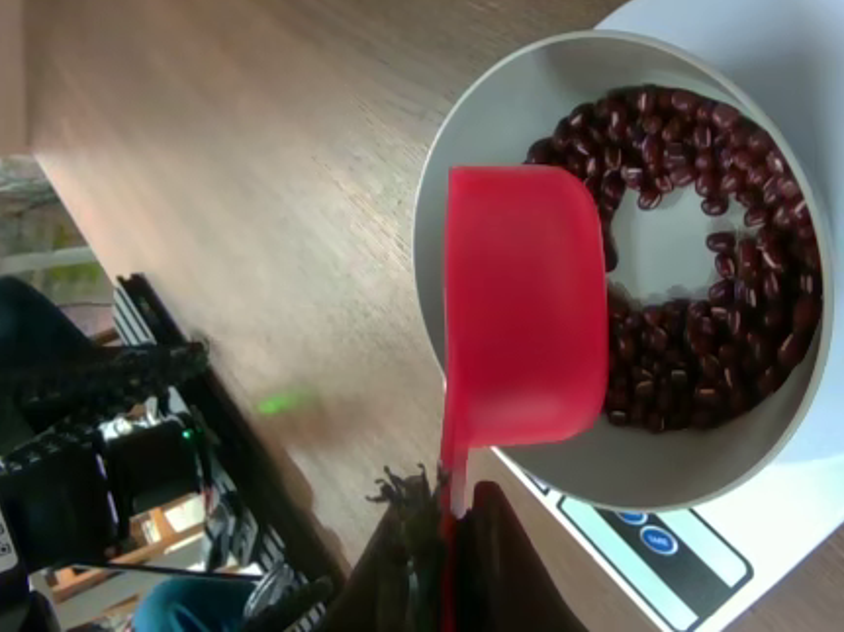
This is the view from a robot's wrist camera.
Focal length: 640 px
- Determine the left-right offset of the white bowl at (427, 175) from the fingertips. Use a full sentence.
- Laterally, the white bowl at (427, 175) lies away from the gripper tips by 1.1 cm to the left.
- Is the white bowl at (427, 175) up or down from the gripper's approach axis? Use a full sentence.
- In the gripper's frame, pointing straight at the white bowl at (427, 175) requires the gripper to move up.
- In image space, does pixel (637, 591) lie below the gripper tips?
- Yes.
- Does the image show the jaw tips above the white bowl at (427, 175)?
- No.
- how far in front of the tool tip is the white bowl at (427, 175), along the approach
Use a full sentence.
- In the pointing direction, the distance still to close between the jaws and the white bowl at (427, 175) is 11.4 cm.
